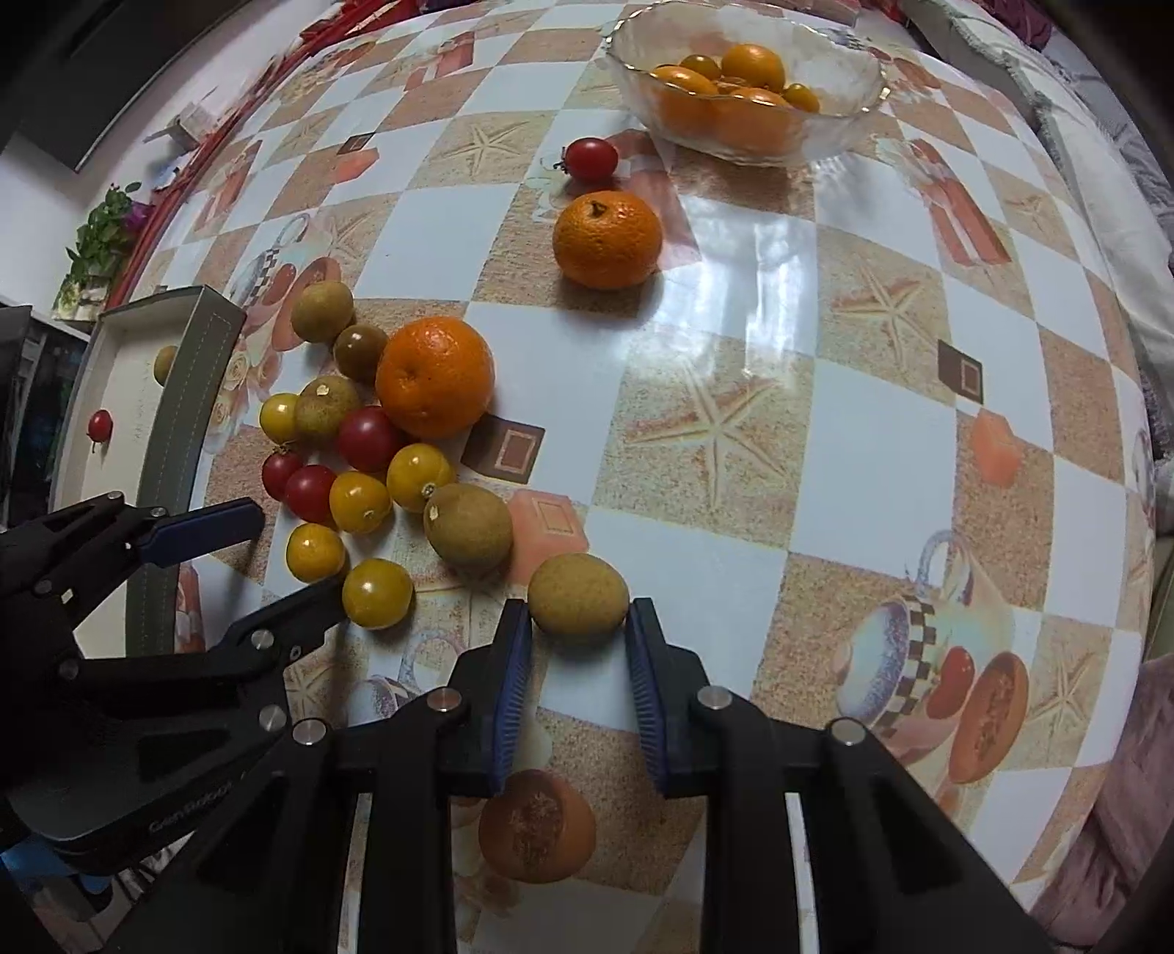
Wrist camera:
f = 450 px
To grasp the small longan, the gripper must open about 27mm.
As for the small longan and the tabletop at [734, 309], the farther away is the tabletop.
